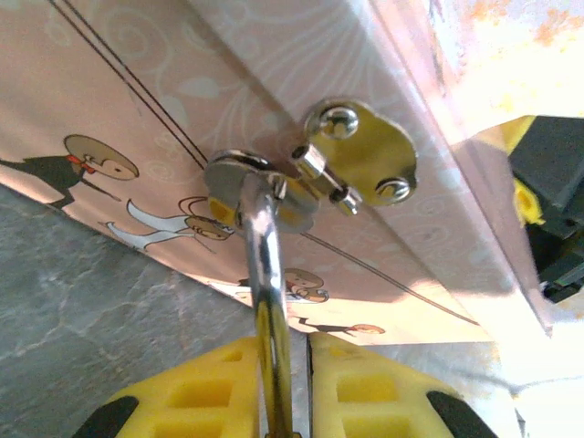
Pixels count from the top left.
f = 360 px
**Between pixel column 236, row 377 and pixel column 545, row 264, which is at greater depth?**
My answer is pixel column 545, row 264.

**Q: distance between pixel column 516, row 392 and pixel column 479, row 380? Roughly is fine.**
approx 9 inches

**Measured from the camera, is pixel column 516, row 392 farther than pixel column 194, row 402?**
Yep.

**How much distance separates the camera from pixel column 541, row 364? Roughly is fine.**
I'd estimate 20 inches.

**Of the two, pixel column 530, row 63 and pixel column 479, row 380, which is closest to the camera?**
That would be pixel column 479, row 380.

